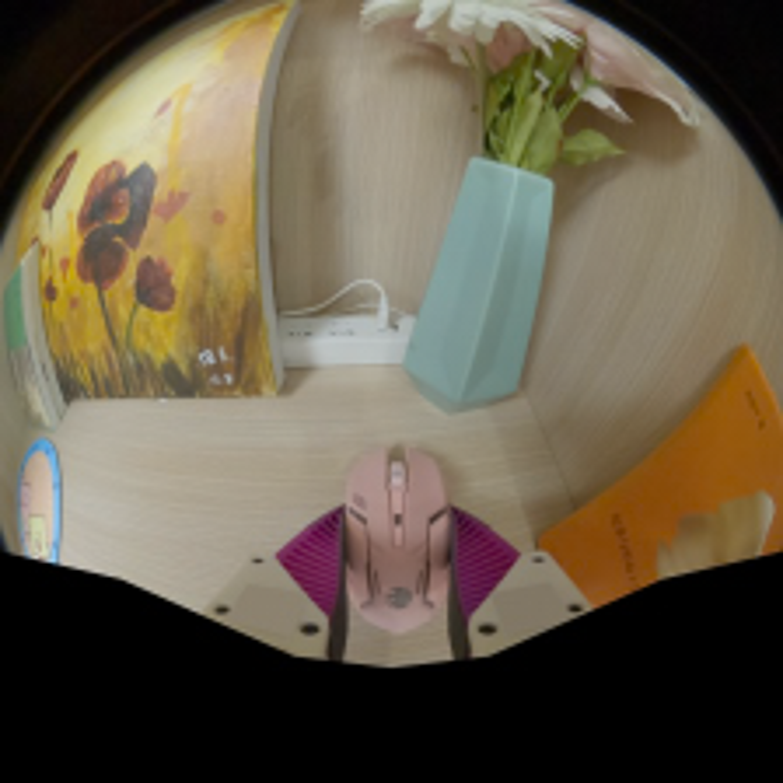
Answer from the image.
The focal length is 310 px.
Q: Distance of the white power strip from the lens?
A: approximately 27.4 centimeters
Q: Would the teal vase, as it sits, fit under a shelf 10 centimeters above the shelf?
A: nope
